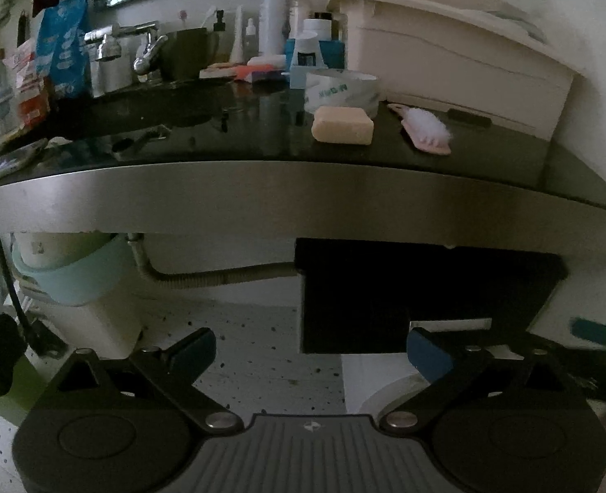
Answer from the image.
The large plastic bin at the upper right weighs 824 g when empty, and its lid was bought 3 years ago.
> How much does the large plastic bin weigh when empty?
824 g
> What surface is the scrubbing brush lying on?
The dark countertop
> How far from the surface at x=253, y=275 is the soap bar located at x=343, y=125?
0.547 metres
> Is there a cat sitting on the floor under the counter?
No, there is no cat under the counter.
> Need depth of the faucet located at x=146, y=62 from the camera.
0.478 metres
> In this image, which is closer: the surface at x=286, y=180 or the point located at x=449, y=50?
The surface at x=286, y=180
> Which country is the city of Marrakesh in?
Morocco
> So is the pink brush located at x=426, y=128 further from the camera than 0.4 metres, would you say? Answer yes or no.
No
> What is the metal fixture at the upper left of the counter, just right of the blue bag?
A faucet
